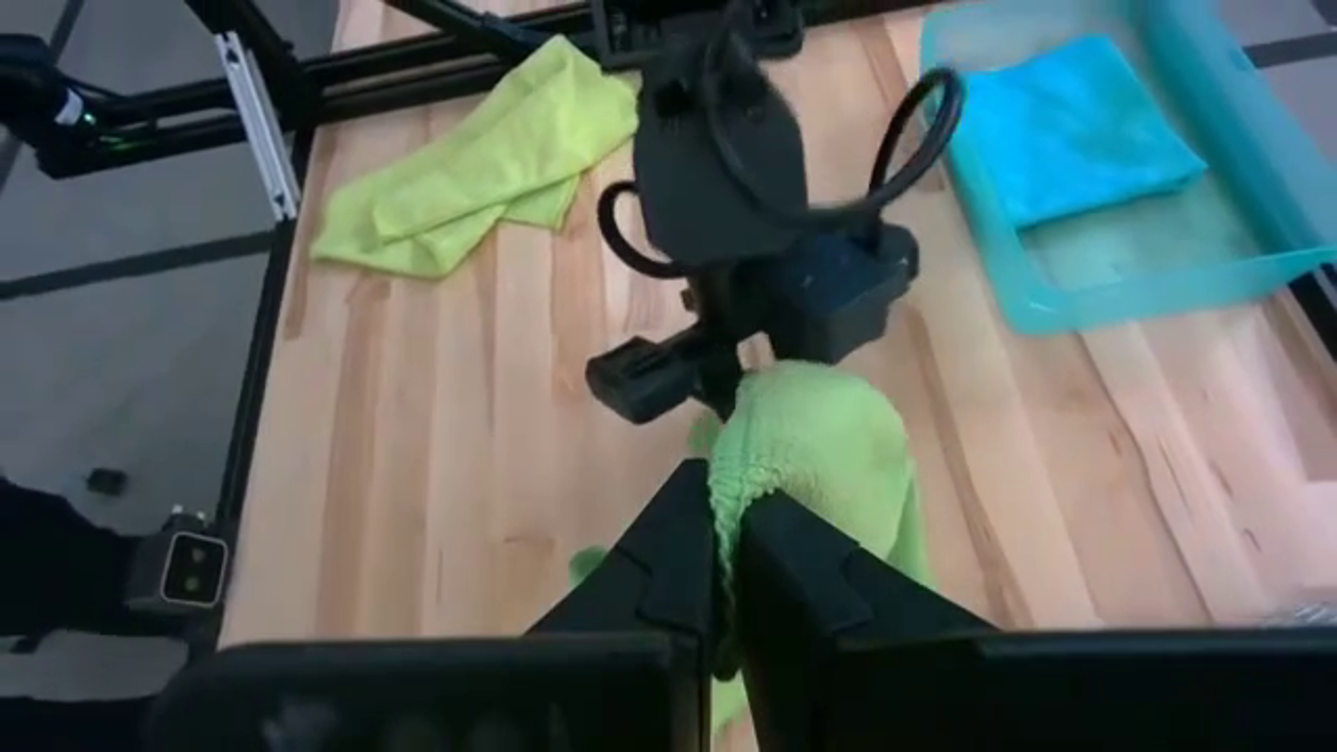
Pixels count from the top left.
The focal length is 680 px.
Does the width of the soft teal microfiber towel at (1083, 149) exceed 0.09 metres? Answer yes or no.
yes
